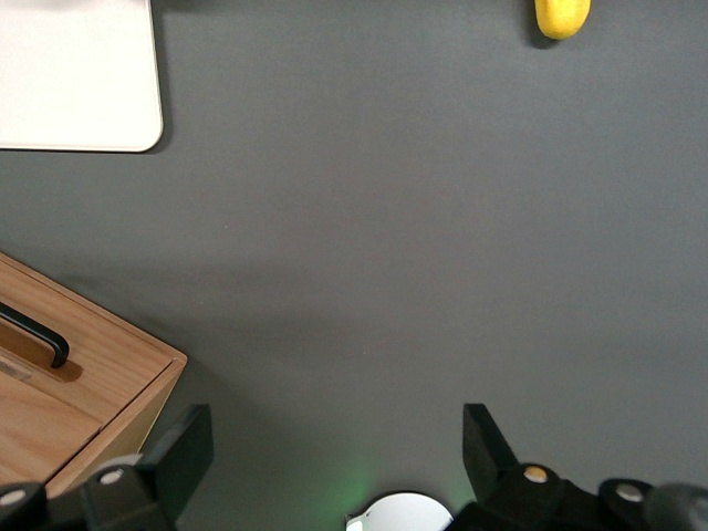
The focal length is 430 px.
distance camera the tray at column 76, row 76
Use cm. Maybe 49 centimeters.
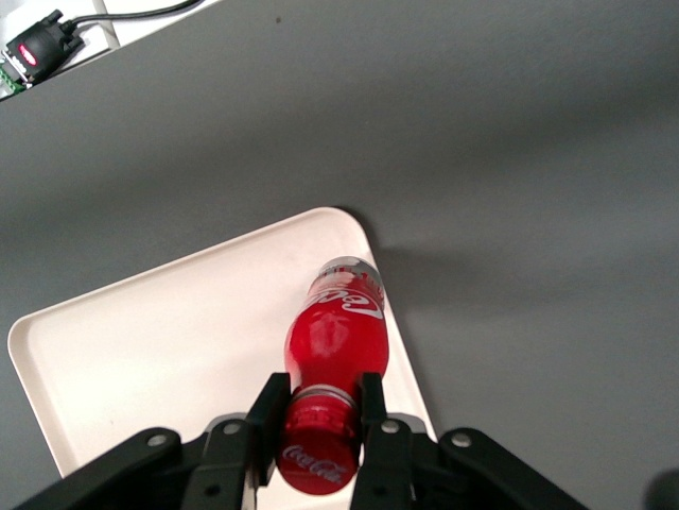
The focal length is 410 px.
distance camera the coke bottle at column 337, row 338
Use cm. Maybe 17 centimeters.
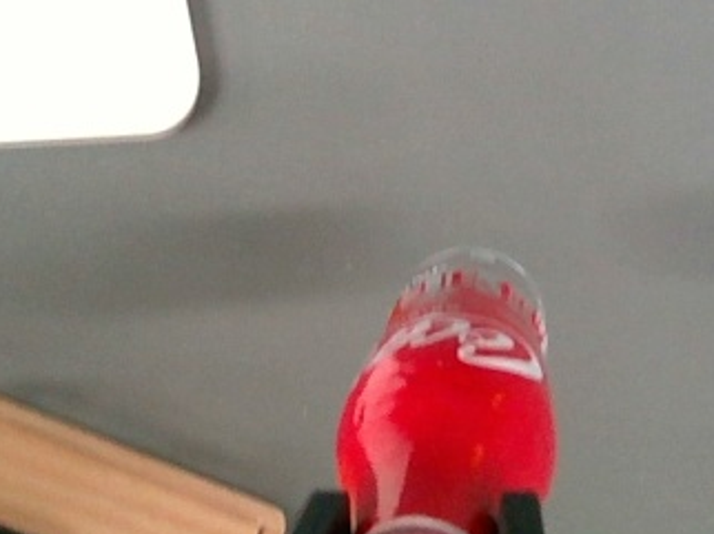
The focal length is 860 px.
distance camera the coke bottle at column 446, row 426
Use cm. Maybe 17 centimeters.
